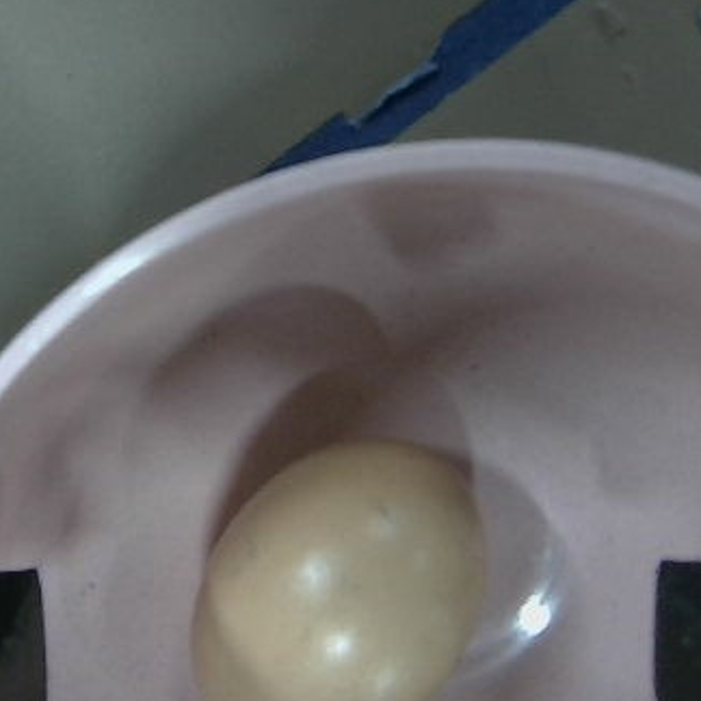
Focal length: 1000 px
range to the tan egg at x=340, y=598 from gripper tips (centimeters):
0.3
